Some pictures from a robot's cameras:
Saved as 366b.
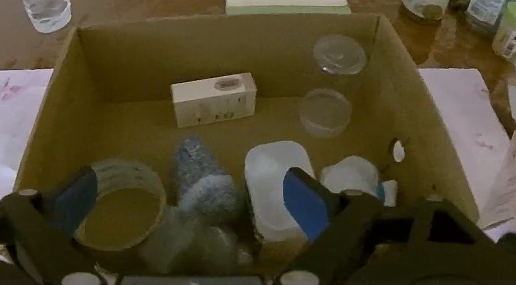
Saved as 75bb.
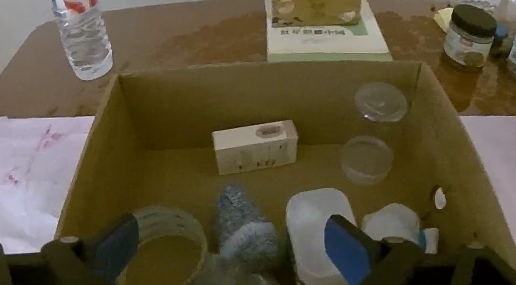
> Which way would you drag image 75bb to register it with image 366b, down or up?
Up
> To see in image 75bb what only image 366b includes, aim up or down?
Down
